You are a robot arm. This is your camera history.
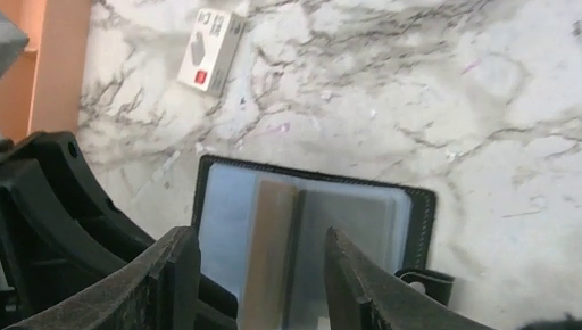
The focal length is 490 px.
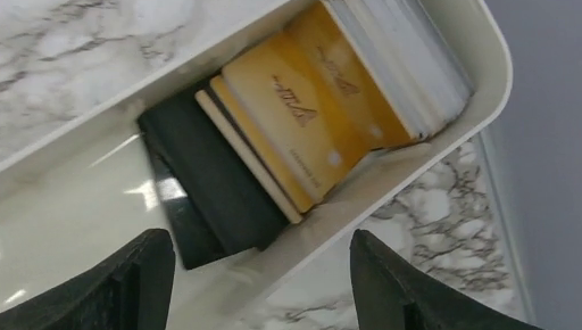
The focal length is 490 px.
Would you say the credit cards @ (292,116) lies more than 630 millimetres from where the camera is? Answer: No
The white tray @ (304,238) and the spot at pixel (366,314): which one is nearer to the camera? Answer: The spot at pixel (366,314)
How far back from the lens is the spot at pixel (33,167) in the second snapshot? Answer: About 223 millimetres
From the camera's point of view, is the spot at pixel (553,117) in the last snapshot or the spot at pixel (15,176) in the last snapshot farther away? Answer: The spot at pixel (553,117) in the last snapshot
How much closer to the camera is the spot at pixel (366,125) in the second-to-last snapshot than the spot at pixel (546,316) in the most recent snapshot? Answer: 68 millimetres
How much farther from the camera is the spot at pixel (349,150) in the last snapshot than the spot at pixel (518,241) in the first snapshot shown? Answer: 42 millimetres
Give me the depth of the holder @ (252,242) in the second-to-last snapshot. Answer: About 261 millimetres
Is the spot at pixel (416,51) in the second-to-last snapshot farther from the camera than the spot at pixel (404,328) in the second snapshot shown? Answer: Yes
